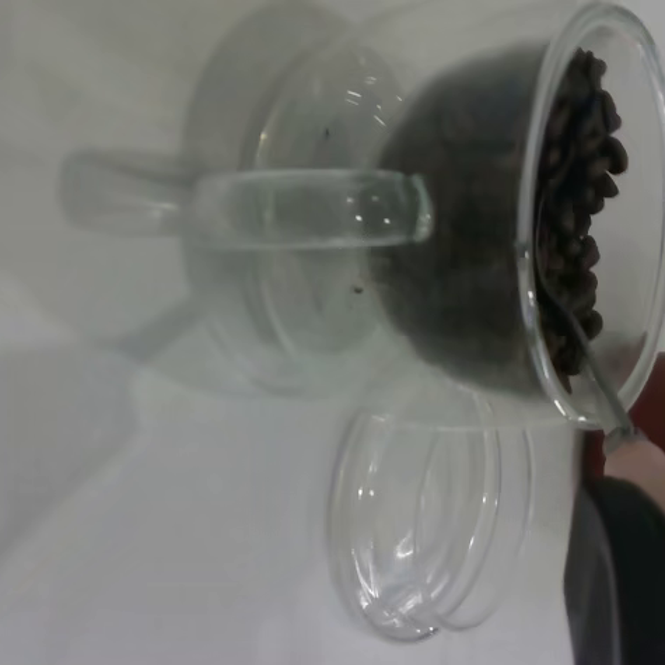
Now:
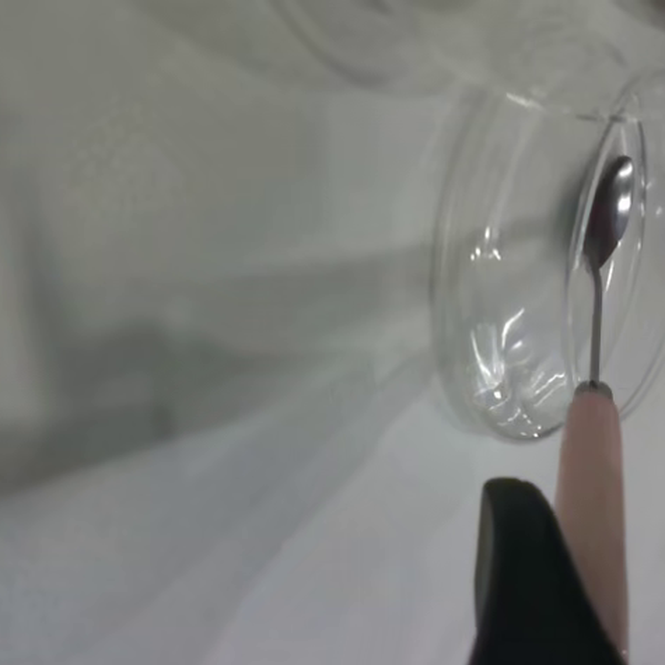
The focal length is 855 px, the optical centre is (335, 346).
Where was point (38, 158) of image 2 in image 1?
[78, 442]
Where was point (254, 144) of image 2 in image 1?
[209, 428]
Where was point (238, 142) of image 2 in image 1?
[199, 426]
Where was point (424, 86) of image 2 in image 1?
[329, 386]
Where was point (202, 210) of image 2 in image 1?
[172, 469]
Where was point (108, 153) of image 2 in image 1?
[118, 437]
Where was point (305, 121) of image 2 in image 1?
[245, 412]
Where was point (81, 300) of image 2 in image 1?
[92, 525]
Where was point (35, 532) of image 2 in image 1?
out of view
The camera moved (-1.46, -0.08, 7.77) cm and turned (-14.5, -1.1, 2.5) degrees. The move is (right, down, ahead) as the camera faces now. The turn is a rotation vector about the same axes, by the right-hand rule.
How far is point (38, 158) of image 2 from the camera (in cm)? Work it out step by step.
Same point in image 1: (78, 442)
Lens distortion: small
Without the rotation = (78, 442) rotated by (14.5, 1.1, -2.5) degrees = (95, 235)
Parallax in y = 235 − 158 = 77 px
Pixels from centre = 235 − 346 = -111 px
Depth = (focal length × move down − pixels from centre × move ahead) / parallax = (855 × (-0.08) − (-111) × 7.77) / 77 = (-68.4 − (-862.47)) / 77 = 794.07 / 77 = 10.3 cm
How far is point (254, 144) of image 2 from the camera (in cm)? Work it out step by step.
Same point in image 1: (209, 428)
Lens distortion: small
Without the rotation = (209, 428) rotated by (14.5, 1.1, -2.5) degrees = (224, 216)
Parallax in y = 216 − 144 = 72 px
Pixels from centre = 216 − 346 = -130 px
Depth = (focal length × move down − pixels from centre × move ahead) / parallax = (855 × (-0.08) − (-130) × 7.77) / 72 = (-68.4 − (-1010.1)) / 72 = 941.7 / 72 = 13.1 cm
